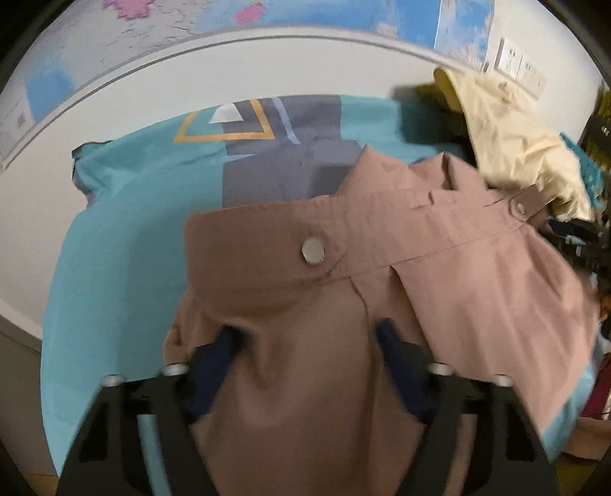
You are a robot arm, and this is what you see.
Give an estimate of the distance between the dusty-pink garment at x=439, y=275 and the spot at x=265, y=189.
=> about 0.169 m
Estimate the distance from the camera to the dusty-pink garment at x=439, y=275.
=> about 0.121 m
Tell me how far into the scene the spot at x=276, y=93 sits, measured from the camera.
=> about 0.261 m
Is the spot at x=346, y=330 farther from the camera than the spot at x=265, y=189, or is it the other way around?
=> the spot at x=265, y=189
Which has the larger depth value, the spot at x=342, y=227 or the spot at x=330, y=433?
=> the spot at x=342, y=227
